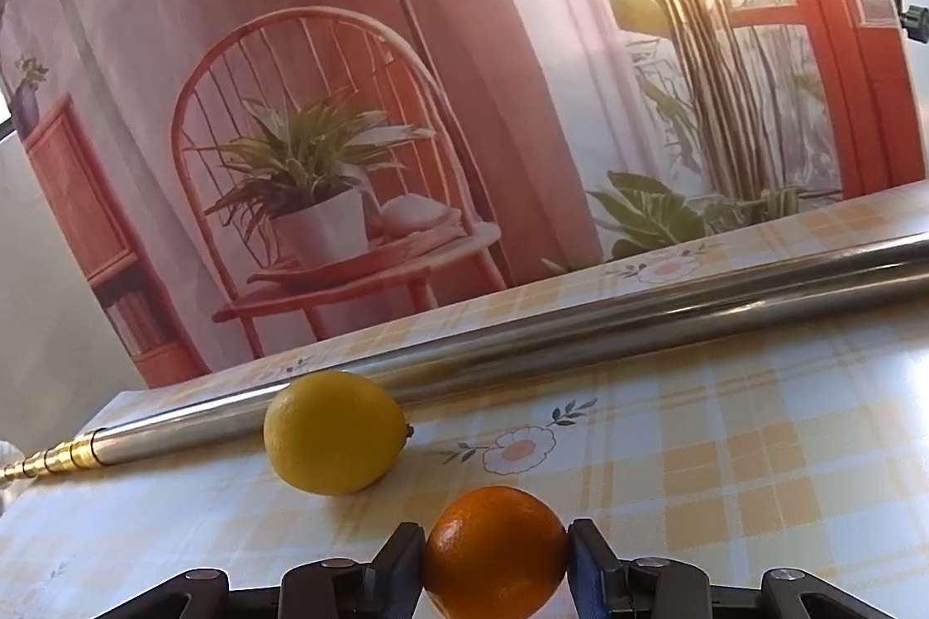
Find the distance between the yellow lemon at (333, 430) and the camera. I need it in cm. The camera sees the yellow lemon at (333, 430) at a depth of 25.0 centimeters.
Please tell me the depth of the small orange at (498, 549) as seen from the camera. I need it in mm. The small orange at (498, 549) lies at roughly 123 millimeters from the camera.
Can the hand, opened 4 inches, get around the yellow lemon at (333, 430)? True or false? true
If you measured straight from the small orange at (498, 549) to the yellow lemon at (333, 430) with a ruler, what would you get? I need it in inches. From the small orange at (498, 549) to the yellow lemon at (333, 430) it is 5.7 inches.
